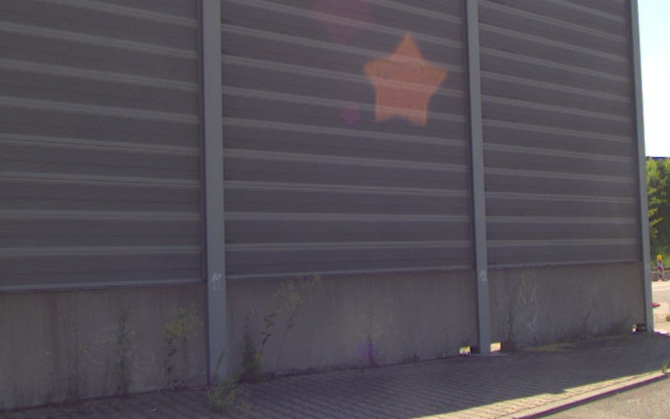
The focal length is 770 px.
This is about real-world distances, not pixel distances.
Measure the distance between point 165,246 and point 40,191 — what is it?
132 centimetres

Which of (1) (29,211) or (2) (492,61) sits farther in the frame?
(2) (492,61)

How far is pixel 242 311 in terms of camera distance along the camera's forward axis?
8.21 meters

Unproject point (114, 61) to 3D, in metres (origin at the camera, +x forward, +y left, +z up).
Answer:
(7.69, 2.16, 1.40)

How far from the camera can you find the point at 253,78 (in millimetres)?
8627

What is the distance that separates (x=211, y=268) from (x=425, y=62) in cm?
409

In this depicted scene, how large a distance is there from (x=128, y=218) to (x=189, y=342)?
1343 millimetres

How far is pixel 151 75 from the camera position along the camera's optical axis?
791 centimetres

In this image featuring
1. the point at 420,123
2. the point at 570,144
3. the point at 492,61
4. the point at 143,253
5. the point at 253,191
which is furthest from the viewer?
the point at 570,144

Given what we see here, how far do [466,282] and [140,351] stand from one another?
457 centimetres

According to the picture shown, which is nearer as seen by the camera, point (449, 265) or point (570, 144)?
point (449, 265)

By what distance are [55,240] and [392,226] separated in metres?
4.10

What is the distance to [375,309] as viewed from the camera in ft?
30.5

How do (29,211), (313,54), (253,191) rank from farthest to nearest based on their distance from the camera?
1. (313,54)
2. (253,191)
3. (29,211)

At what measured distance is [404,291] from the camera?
31.5ft

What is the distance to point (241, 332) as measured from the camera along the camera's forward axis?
26.9 feet

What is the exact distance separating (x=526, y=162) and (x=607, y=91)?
2419 mm

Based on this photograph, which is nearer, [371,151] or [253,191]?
[253,191]

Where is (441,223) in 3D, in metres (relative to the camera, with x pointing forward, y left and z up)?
(10.15, -1.42, -0.18)

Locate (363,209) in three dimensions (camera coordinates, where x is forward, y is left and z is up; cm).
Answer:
(937, -35, 0)

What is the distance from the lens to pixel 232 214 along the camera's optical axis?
27.3 feet

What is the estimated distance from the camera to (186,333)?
22.3 ft

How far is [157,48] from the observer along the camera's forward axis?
794 centimetres
